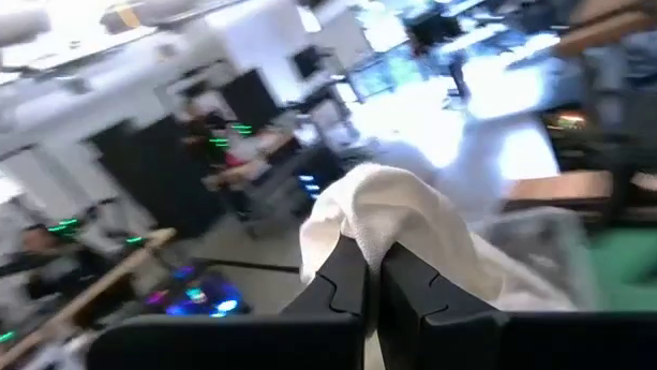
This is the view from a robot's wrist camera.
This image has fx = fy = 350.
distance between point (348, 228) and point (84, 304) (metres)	3.3
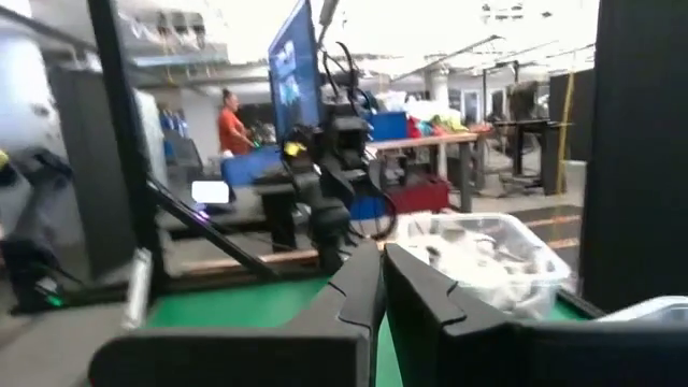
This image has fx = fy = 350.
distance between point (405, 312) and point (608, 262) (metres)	2.3
